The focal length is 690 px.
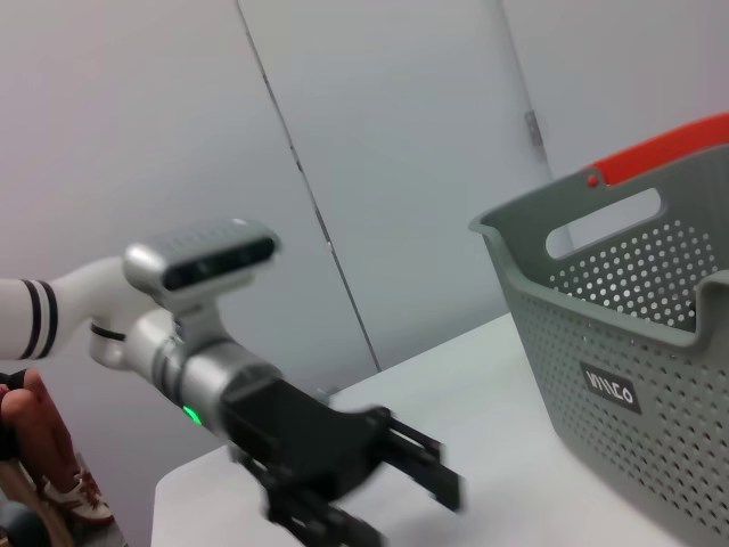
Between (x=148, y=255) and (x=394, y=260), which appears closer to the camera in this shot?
(x=148, y=255)

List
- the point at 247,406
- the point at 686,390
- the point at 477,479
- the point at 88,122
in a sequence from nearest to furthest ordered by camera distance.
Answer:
1. the point at 686,390
2. the point at 247,406
3. the point at 477,479
4. the point at 88,122

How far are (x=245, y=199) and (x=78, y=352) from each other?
289 millimetres

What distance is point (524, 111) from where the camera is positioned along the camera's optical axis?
2.930 feet

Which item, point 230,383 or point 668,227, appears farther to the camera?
point 668,227

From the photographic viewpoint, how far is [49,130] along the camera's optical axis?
0.816 metres

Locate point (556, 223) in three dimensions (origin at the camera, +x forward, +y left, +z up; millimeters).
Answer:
(590, -157, 45)

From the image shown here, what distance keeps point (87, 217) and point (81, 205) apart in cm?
1.5

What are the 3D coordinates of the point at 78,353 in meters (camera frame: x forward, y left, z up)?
(0.887, 0.374, -0.098)

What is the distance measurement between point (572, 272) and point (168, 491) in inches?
19.92

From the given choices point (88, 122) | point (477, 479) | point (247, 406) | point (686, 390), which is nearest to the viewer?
point (686, 390)

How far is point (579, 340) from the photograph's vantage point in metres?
0.433

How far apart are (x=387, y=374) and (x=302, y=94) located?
36.3 centimetres

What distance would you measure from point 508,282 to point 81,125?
1.893ft

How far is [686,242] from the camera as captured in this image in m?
0.615

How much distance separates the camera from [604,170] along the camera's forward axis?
0.594 metres

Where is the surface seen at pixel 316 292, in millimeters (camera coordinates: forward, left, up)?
(916, 74, -21)

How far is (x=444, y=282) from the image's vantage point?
940 millimetres

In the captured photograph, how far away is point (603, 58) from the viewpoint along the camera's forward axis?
28.75 inches

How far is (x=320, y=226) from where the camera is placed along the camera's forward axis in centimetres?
89.7

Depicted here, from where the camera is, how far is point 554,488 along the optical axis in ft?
1.738

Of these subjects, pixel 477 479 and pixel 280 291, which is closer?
pixel 477 479

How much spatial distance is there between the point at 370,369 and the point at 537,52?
1.506 ft
